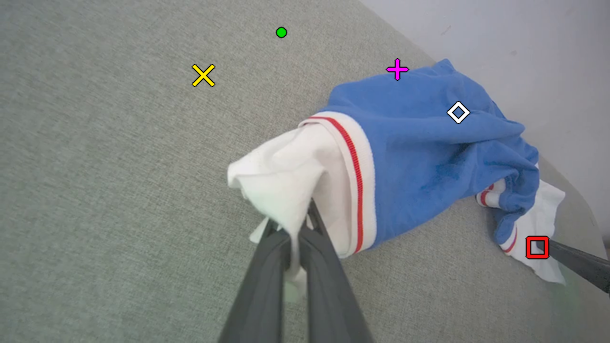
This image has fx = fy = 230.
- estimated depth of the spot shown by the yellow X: 6.3 inches
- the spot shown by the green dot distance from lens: 8.0 inches
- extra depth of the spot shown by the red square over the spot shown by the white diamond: 2.0 inches
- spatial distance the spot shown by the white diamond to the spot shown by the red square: 7.9 inches
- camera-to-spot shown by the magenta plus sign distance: 10.4 inches
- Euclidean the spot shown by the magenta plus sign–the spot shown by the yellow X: 8.2 inches
